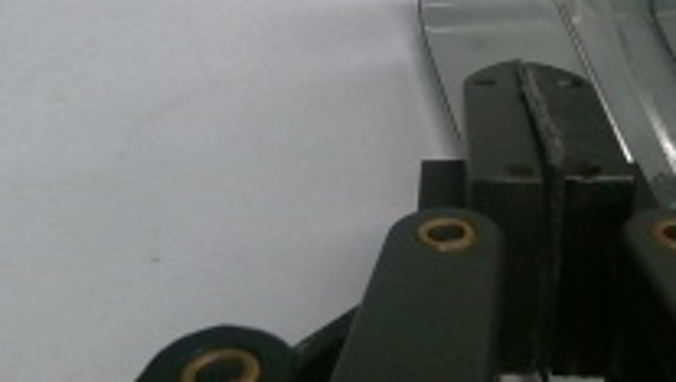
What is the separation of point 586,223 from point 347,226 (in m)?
0.062

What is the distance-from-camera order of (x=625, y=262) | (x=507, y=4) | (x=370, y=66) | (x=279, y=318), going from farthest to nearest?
1. (x=370, y=66)
2. (x=279, y=318)
3. (x=507, y=4)
4. (x=625, y=262)

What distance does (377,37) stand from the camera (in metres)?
0.145

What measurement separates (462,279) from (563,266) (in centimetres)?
1.6

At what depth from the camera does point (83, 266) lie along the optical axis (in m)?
0.117

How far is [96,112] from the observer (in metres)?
0.127

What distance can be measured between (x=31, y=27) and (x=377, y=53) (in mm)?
63

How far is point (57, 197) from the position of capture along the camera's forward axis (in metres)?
0.120

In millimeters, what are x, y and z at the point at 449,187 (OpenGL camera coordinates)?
(14, 0, -86)

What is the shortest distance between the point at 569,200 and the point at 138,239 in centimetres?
7.4

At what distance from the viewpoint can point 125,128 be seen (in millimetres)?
127

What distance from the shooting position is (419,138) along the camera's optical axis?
13.8 cm

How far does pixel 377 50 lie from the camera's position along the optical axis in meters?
0.144

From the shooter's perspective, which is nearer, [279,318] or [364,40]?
[279,318]

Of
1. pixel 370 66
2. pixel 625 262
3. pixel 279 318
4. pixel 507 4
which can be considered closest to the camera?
pixel 625 262

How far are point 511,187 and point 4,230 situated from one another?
0.081 meters

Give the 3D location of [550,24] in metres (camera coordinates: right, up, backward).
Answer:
(0.029, 0.022, -0.091)

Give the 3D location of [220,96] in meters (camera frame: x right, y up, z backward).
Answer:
(-0.021, 0.017, -0.133)

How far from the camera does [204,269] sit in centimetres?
12.1

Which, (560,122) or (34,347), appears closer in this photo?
(560,122)

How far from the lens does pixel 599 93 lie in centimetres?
8.4

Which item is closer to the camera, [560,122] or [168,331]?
[560,122]
